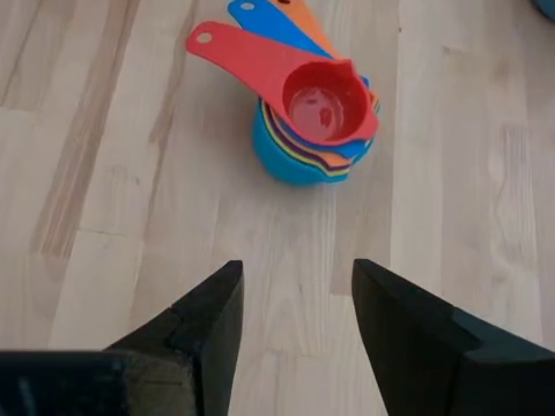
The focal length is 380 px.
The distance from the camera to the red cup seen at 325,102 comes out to 26.2 cm.
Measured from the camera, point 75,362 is 3.4 cm away.
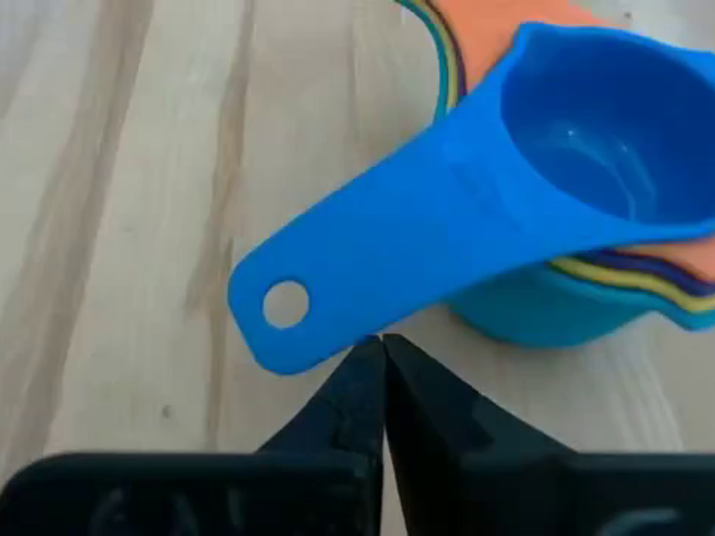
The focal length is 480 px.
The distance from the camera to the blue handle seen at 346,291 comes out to 9.9 cm.
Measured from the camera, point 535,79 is 13.3 cm away.
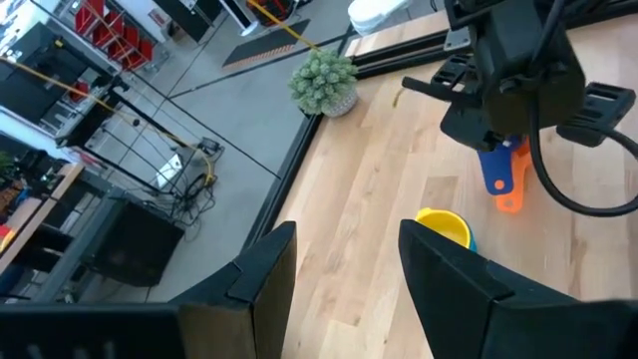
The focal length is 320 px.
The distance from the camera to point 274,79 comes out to 317.4 cm.
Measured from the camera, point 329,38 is 297.6 cm away.
